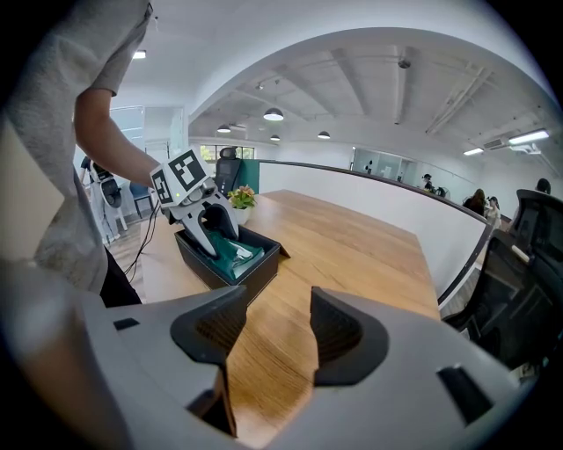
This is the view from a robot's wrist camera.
Between point (332, 127) and point (333, 234), how far is it? Measure in metres. ~6.33 meters.
Need to know the nearer one: point (391, 133) or point (372, 171). Point (391, 133).
From the camera, how far is point (237, 171)? Measure in metres. ~1.51 meters.
Find the depth of point (260, 127). Measure in metres. ~5.20 meters.
